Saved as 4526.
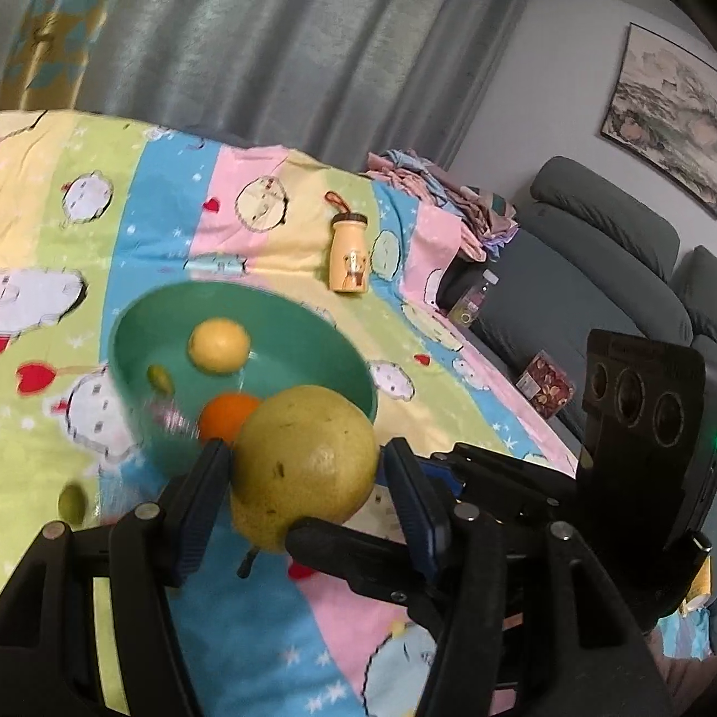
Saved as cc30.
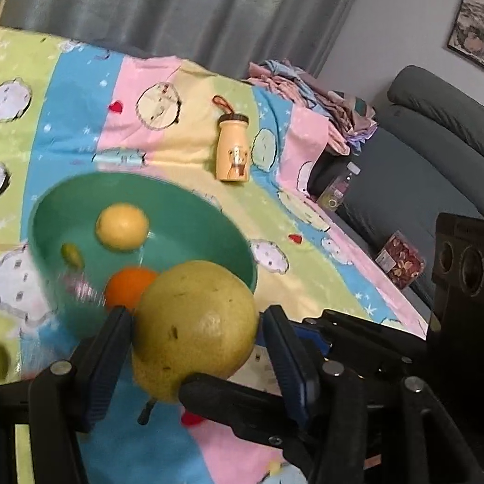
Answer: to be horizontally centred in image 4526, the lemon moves right.
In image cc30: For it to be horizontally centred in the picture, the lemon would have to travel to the right.
